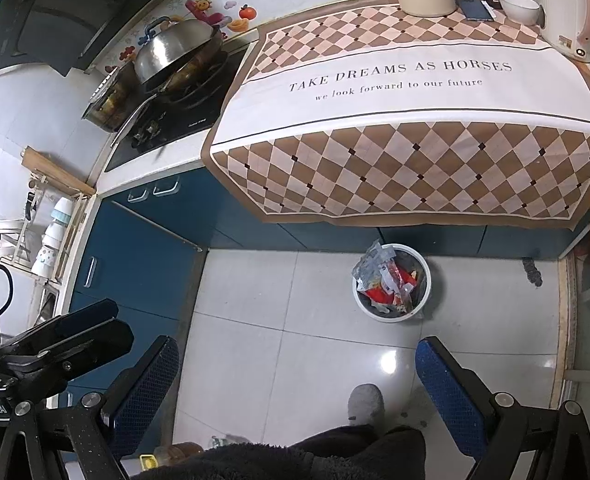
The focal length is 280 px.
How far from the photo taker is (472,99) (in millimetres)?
367

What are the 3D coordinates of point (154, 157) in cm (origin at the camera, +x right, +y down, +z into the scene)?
(-44.5, -26.8, 80.5)

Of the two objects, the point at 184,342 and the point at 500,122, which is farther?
the point at 184,342

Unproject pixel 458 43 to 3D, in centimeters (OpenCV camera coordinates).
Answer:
(34.6, -43.0, 42.8)

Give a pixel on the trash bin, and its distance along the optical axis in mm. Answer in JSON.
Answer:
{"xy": [423, 287], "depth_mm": 828}

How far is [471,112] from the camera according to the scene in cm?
36.2

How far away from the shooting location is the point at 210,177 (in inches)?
29.75

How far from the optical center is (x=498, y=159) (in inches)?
15.87

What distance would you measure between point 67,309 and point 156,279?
0.499 metres

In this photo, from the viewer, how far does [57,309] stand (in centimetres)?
86.9

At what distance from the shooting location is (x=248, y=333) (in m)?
1.309

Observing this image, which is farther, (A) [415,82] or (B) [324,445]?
(B) [324,445]

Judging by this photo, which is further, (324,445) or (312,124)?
(324,445)

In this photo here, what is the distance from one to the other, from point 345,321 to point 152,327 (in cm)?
93.1

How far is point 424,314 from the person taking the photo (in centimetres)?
98.7

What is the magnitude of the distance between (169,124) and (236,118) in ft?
1.185

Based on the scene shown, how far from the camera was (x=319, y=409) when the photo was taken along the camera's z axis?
1016 mm

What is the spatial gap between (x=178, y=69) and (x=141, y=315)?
1.079m
